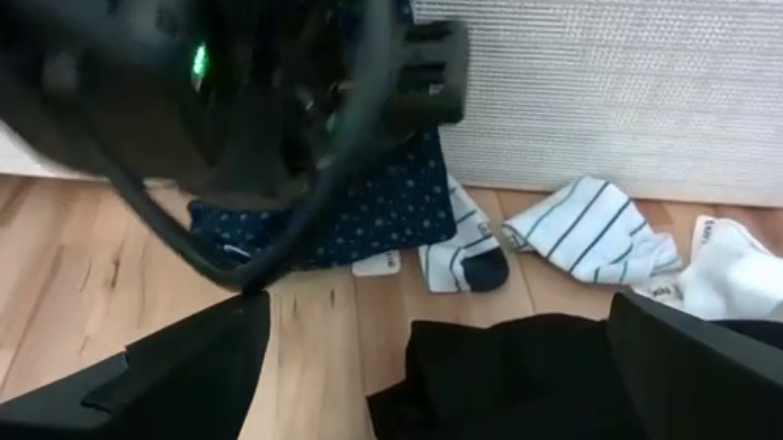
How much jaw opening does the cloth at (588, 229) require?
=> 4.0 inches
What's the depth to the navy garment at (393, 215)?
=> 13.7 inches
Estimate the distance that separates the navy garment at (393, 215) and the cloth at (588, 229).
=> 5.5 inches
